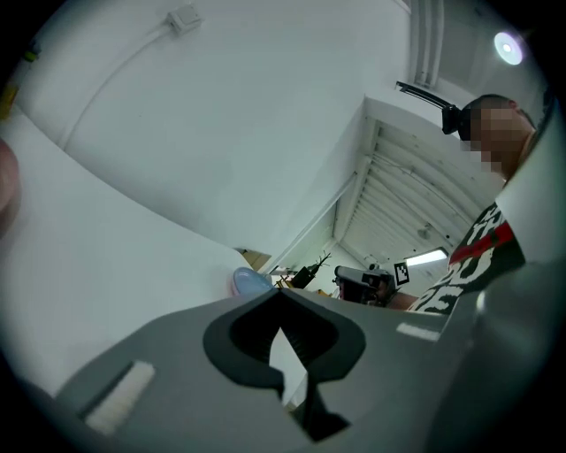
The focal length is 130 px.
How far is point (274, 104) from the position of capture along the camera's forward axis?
18.80 inches

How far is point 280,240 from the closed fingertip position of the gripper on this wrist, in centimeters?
136.0

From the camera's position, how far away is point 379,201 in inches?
81.04

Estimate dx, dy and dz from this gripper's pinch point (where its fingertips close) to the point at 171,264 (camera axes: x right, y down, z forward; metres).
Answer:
(-0.281, 0.045, 0.161)

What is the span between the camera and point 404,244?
2206 mm

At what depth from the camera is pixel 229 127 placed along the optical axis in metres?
0.438

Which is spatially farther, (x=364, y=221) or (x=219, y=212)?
(x=364, y=221)

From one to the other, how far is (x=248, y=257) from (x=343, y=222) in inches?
117.82

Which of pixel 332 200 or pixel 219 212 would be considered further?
pixel 332 200

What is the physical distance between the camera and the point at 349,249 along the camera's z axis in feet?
15.615

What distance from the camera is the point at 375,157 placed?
1480 millimetres

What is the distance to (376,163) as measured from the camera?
1.548 meters

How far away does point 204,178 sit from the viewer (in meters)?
0.505

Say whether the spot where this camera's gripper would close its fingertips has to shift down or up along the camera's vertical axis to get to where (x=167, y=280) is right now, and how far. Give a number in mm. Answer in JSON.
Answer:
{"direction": "down", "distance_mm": 69}

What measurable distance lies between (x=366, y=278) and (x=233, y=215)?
70.6cm

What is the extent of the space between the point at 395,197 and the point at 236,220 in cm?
229.1

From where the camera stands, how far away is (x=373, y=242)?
3.268m

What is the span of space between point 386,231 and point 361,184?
1394 mm

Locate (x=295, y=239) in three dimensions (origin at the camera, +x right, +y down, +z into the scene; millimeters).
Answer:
(200, 196, 1751)

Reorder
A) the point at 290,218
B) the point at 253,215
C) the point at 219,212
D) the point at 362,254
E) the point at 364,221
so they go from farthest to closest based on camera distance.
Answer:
1. the point at 362,254
2. the point at 364,221
3. the point at 290,218
4. the point at 253,215
5. the point at 219,212

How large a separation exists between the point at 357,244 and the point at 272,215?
14.012 ft

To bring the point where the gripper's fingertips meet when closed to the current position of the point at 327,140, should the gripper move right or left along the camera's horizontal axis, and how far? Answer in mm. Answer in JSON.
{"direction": "right", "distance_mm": 347}

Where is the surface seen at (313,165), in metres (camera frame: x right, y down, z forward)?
(0.257, -0.460, 0.982)

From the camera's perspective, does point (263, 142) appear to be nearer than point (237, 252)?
Yes

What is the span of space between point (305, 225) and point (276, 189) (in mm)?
940

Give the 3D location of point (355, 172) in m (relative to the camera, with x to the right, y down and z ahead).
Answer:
(1.110, -0.775, 1.746)

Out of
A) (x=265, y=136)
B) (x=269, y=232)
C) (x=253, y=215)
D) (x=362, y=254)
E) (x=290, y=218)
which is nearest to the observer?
(x=265, y=136)
